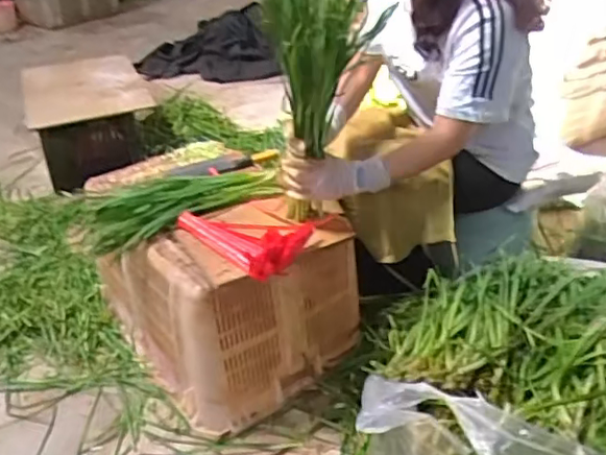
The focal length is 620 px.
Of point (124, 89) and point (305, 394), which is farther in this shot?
point (124, 89)

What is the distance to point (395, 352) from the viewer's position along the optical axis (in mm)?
920

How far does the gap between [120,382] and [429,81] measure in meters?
0.937

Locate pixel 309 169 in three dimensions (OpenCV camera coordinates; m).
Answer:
(0.012, -0.108, 1.161)

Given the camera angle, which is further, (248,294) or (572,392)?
(248,294)

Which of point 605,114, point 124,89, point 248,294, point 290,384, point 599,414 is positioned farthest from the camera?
point 605,114

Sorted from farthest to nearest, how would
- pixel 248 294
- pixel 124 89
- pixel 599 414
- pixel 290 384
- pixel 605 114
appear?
pixel 605 114, pixel 124 89, pixel 290 384, pixel 248 294, pixel 599 414

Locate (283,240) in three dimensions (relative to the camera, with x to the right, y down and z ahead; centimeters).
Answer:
(-3.5, 2.3, 108.2)

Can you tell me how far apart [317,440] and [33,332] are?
74.3 centimetres

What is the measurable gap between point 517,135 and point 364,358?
602mm

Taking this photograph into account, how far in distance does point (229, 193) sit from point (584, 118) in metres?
1.562

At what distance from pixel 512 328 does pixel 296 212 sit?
1.724ft

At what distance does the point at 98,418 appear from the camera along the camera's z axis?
4.308ft

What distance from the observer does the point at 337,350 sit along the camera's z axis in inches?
53.95

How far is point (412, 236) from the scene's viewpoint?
1.443 meters

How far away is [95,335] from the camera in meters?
1.497

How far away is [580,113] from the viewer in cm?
223.0

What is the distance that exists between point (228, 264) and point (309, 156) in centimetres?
24.8

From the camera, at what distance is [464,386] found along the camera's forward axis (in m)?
0.798

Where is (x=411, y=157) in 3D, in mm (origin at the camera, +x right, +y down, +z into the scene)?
(221, -144, 1263)

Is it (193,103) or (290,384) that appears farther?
(193,103)

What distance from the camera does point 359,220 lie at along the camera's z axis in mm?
1365

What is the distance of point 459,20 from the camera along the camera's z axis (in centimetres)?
119.7
